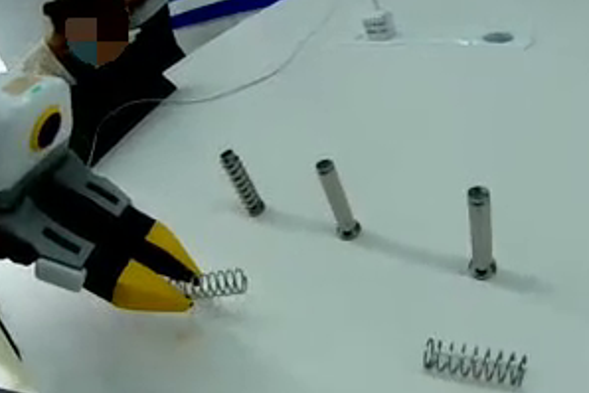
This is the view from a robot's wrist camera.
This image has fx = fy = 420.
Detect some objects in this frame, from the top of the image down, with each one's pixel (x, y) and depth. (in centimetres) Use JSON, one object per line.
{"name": "metal pin", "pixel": [348, 228], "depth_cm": 27.6}
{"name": "metal pin", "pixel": [483, 265], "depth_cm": 21.6}

